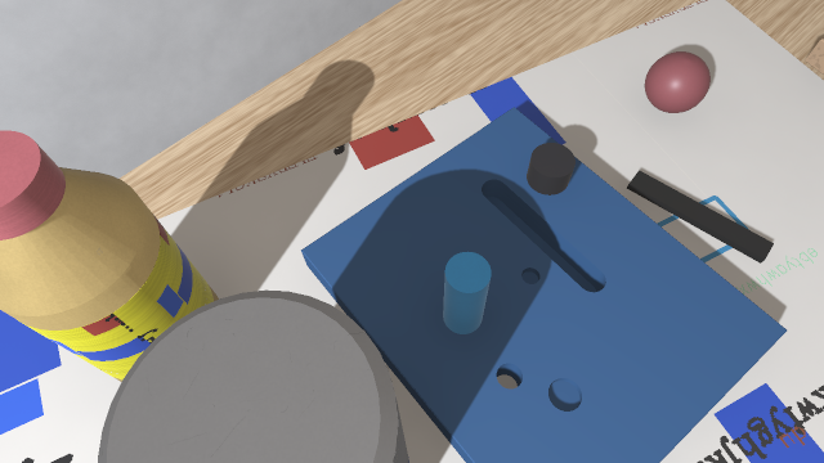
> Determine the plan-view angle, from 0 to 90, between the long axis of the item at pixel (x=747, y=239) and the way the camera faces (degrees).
48°
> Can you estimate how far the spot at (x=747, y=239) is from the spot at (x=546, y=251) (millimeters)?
98 millimetres
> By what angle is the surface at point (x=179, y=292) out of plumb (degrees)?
0°
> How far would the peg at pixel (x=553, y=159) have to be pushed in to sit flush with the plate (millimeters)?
15 millimetres
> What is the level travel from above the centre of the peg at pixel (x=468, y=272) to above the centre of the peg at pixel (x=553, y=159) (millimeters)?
86 millimetres
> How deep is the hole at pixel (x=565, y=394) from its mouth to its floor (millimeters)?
4 millimetres
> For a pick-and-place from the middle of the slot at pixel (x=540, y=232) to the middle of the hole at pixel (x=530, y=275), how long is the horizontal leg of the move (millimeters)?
24 millimetres
